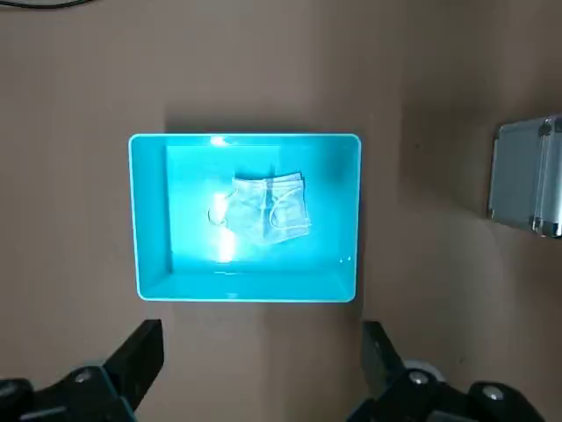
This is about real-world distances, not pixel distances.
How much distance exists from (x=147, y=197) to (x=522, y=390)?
0.740m

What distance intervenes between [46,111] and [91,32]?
0.490ft

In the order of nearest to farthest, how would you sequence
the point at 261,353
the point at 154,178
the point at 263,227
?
the point at 154,178 < the point at 263,227 < the point at 261,353

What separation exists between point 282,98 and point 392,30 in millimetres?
204

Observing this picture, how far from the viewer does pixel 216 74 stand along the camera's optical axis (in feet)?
1.805

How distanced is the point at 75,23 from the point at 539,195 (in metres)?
0.737

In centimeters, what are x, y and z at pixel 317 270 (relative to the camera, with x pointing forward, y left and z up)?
(59.5, -6.1, -9.5)

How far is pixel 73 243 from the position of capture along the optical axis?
23.32 inches

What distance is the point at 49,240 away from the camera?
1.943ft

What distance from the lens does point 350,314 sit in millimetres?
605

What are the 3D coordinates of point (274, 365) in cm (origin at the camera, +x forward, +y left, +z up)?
(62.1, 1.5, -27.3)

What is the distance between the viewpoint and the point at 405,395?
88mm

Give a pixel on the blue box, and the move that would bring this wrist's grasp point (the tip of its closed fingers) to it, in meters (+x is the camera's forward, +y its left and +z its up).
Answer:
(150,221), offset (0.371, 0.196, 0.043)

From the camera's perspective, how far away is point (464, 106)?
553mm

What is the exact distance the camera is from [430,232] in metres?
0.583

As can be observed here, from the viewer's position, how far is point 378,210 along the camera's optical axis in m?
0.578

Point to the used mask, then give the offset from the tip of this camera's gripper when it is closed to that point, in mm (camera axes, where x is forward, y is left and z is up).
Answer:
(264,207), offset (418, 22, 65)

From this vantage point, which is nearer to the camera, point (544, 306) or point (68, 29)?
point (68, 29)
